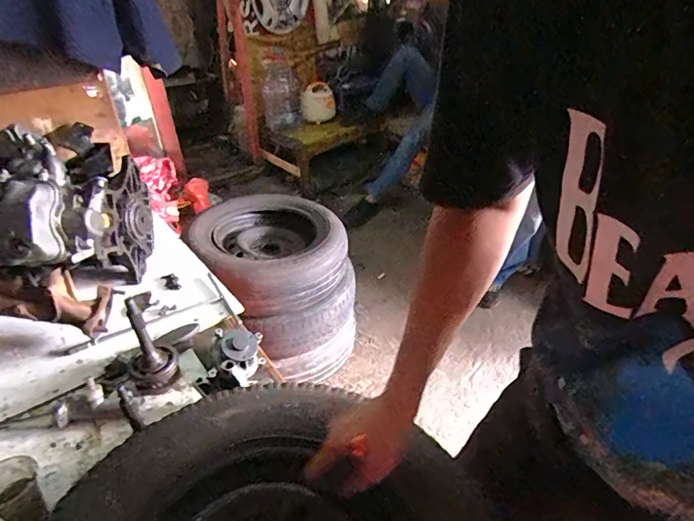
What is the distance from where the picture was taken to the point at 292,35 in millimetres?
2676

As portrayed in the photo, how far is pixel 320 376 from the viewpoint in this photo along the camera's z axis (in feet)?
5.086

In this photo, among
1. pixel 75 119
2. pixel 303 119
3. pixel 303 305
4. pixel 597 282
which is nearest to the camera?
pixel 597 282

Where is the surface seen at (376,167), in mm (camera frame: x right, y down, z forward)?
(188, -587, 2919)

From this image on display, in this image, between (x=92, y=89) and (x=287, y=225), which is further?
(x=287, y=225)

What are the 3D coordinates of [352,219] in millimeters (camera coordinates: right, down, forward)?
(35, -252, 2806)

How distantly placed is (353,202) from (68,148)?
188.0 centimetres

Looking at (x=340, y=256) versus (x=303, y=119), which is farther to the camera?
(x=303, y=119)

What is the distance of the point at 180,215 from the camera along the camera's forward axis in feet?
7.288

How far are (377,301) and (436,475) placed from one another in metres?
1.404

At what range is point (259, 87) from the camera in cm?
272.1

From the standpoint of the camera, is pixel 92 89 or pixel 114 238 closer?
pixel 114 238

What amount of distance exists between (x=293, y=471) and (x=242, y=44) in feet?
8.550

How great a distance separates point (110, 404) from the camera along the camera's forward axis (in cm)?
76.0

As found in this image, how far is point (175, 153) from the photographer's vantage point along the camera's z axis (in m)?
2.663

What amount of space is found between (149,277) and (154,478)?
23.60 inches

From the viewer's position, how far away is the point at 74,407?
29.01 inches

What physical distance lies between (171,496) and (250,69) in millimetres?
2598

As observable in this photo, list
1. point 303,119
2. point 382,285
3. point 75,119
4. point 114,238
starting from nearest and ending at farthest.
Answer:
point 114,238 → point 75,119 → point 382,285 → point 303,119

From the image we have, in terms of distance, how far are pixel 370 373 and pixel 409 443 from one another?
1.173m

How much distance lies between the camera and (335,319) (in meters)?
1.486

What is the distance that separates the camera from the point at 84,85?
3.641ft

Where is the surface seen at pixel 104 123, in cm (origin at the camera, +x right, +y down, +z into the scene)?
(-61.5, -34.7, 117.3)
